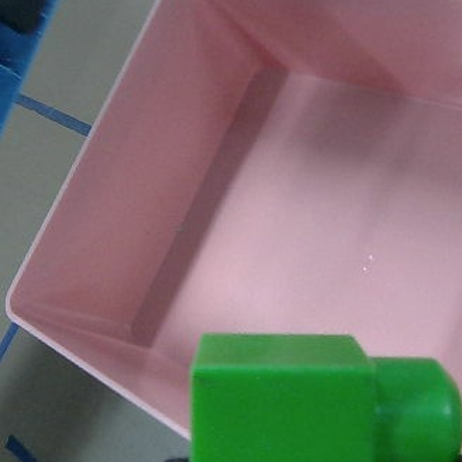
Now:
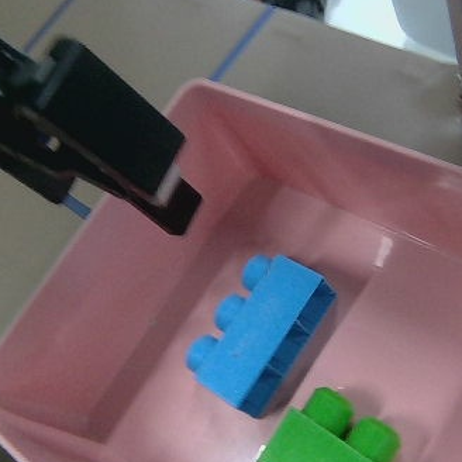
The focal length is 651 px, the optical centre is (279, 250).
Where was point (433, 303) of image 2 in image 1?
[452, 158]
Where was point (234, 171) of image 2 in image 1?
[238, 65]
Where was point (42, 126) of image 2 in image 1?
moved
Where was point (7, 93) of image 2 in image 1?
moved
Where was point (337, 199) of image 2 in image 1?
[343, 73]
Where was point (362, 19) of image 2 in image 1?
out of view
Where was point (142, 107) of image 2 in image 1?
moved
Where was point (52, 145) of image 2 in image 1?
moved
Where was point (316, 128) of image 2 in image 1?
out of view
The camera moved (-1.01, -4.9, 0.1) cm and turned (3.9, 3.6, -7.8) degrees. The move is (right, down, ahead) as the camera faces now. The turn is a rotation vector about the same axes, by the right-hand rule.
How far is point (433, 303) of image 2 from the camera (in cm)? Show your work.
Same point in image 1: (452, 158)
Lens distortion: small
Corrected for the turn = (452, 158) rotated by (-3.9, -3.6, 7.8) degrees = (416, 225)
Parallax in y = 225 − 303 = -78 px
Pixels from centre = 225 − 250 = -25 px
Depth = (focal length × move down − pixels from centre × move ahead) ÷ parallax = (651 × (-4.9) − (-25) × 0.1) ÷ (-78) = (-3189.9 − (-2.5)) ÷ (-78) = -3187.4 ÷ (-78) = 40.9 cm
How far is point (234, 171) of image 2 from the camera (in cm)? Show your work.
Same point in image 1: (238, 65)
Lens distortion: small
Corrected for the turn = (238, 65) rotated by (-3.9, -3.6, 7.8) degrees = (220, 105)
Parallax in y = 105 − 171 = -66 px
Pixels from centre = 105 − 250 = -145 px
Depth = (focal length × move down − pixels from centre × move ahead) ÷ parallax = (651 × (-4.9) − (-145) × 0.1) ÷ (-66) = (-3189.9 − (-14.5)) ÷ (-66) = -3175.4 ÷ (-66) = 48.1 cm
